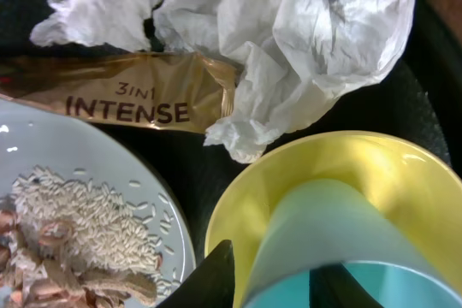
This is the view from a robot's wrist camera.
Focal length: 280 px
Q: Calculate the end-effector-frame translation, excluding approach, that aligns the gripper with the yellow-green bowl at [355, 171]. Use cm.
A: right 4.6; up 0.2
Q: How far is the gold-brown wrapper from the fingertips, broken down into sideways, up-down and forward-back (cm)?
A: left 6.4; up 4.2; forward 5.0
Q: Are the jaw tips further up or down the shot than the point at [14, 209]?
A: down
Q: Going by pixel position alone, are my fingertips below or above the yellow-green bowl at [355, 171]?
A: below
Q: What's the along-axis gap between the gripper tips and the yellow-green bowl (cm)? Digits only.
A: 5.6
